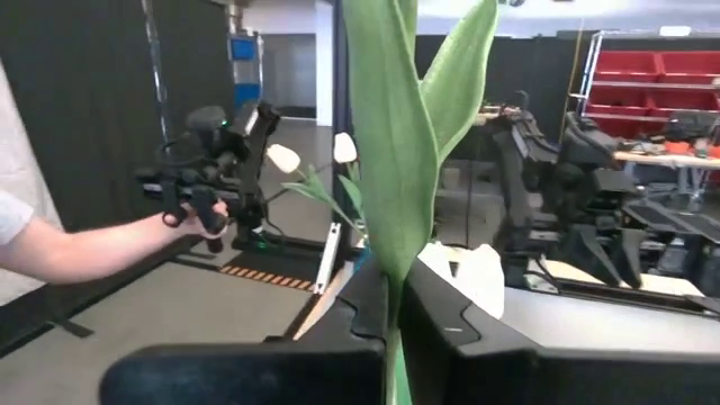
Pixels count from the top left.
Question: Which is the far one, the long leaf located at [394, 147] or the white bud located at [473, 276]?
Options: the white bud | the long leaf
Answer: the white bud

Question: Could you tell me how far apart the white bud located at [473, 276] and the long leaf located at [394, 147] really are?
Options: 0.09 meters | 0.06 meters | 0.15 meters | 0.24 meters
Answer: 0.15 meters

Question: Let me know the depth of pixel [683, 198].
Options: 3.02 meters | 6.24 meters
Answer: 3.02 meters

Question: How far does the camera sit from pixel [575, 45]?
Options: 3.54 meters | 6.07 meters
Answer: 3.54 meters

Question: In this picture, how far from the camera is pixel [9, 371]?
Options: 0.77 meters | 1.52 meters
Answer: 1.52 meters

